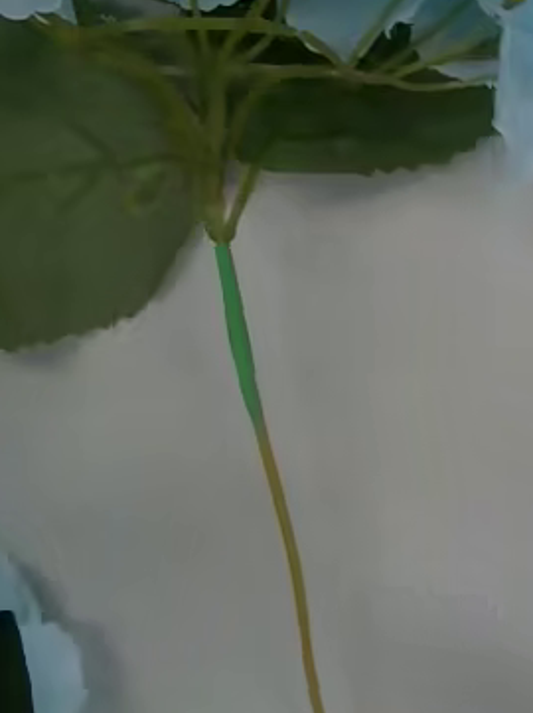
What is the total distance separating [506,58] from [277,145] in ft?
0.216

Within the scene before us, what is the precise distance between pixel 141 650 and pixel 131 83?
16.0 centimetres

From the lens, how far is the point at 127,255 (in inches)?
7.95

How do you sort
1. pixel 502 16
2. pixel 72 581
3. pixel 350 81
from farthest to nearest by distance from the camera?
pixel 72 581
pixel 350 81
pixel 502 16

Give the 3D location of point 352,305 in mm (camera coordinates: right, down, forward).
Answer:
(22, -13, 194)

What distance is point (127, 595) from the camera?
23.6 centimetres

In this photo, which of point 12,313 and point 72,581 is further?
point 72,581

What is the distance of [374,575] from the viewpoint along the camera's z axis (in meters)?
0.215

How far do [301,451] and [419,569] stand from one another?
0.044m

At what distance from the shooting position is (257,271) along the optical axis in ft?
0.648

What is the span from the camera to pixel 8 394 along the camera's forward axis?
22.6cm

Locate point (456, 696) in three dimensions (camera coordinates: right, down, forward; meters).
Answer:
(0.052, 0.091, 0.219)

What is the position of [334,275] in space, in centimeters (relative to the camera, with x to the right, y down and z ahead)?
(1.7, -2.0, 19.3)

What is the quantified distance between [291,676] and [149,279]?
0.118 m

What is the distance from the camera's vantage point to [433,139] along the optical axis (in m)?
0.172

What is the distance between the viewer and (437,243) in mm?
184

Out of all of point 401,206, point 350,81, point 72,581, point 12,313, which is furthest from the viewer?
point 72,581

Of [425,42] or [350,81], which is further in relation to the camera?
[350,81]

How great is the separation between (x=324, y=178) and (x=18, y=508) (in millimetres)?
131

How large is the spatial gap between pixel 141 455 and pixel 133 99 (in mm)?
96

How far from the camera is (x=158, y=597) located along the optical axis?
0.765 feet

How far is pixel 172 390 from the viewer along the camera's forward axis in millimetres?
213

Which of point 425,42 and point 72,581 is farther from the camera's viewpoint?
point 72,581
